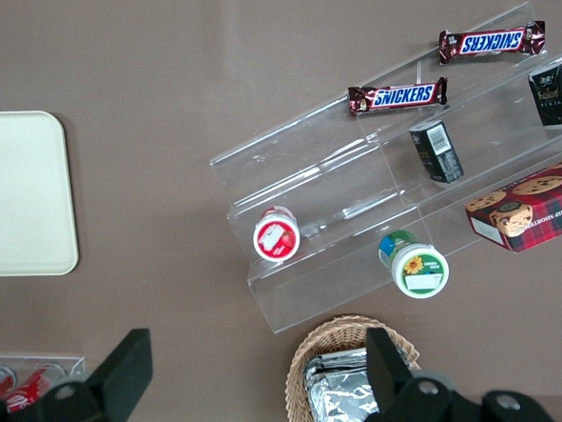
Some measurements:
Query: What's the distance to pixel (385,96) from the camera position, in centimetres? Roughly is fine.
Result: Approximately 50 centimetres
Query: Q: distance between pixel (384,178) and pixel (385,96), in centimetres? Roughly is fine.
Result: Approximately 13 centimetres
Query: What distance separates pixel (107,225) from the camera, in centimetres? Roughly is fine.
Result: Approximately 60 centimetres
